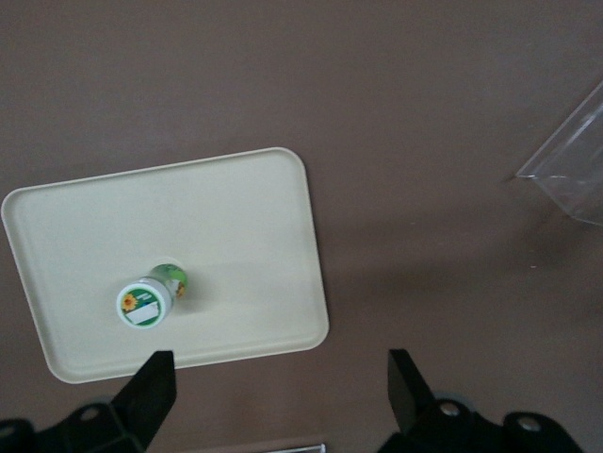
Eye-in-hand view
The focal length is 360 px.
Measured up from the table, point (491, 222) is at 0.0 inches.
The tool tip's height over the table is 12.5 inches.
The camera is 18.1 inches above the table.
